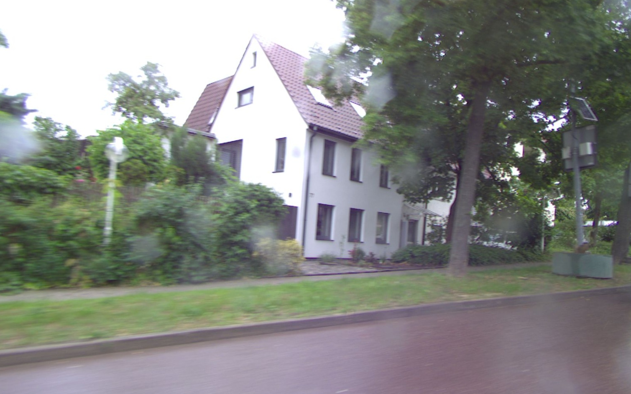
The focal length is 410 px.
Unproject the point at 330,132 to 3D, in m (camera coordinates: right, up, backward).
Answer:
(0.63, 2.51, -16.92)

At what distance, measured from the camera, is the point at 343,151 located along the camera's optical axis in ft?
57.7

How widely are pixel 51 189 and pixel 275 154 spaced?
8781 millimetres

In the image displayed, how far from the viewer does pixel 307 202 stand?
1620cm

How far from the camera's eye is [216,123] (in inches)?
825

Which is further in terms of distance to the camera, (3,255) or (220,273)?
(220,273)

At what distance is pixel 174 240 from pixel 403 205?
46.0ft

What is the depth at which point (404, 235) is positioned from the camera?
2116 cm

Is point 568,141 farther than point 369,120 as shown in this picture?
Yes

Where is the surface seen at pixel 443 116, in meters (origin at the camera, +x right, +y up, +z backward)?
(2.35, 1.41, -7.67)

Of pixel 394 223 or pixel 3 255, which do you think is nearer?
pixel 3 255

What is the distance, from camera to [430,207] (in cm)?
2167

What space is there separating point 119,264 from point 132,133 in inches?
247

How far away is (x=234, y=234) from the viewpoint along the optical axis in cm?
1041

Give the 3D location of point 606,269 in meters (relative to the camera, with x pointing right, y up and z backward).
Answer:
(6.64, -1.59, -9.45)

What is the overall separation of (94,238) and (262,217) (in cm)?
407

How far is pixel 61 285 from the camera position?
8.10 m

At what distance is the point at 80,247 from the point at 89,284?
0.76m

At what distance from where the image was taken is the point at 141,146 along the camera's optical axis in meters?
13.5

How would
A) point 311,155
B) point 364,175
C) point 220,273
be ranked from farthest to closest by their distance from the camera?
point 364,175, point 311,155, point 220,273

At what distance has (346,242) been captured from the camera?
17683mm

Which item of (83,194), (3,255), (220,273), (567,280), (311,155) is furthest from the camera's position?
(311,155)

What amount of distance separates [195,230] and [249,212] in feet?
5.31
